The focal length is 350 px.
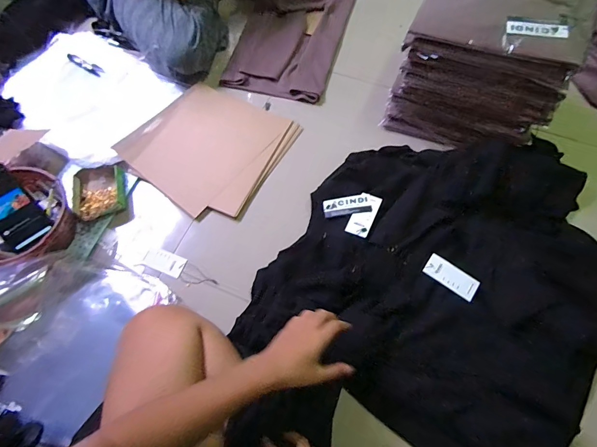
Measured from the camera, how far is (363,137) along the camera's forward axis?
2.589 ft

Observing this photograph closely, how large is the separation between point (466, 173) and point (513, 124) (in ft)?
0.43

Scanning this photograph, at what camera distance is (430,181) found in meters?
0.66

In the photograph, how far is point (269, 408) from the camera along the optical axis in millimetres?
476

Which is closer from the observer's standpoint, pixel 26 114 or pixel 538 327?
pixel 538 327

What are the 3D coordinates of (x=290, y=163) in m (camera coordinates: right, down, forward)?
(-0.018, -0.129, 0.760)

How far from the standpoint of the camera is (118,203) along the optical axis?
2.331 ft

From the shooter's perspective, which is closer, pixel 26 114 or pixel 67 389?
pixel 67 389

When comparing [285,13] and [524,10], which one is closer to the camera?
[524,10]

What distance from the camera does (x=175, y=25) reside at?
0.79 meters

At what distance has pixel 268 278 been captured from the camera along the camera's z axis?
25.22 inches

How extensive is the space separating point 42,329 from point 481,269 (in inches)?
31.14

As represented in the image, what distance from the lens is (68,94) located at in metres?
0.82

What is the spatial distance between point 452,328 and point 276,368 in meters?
0.33

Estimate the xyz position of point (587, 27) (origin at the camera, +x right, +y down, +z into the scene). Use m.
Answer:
(0.465, -0.317, 0.567)

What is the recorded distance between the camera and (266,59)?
0.88 metres

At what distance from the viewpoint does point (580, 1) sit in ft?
1.95

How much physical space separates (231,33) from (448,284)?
2.680ft

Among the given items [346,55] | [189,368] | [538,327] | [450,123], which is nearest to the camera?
[189,368]

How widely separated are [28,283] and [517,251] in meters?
0.86

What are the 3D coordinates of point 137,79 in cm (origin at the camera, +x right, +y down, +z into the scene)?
(-39.7, -35.5, 87.0)

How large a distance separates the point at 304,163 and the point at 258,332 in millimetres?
369

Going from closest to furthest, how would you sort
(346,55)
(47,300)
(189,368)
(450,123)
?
(189,368) < (47,300) < (450,123) < (346,55)
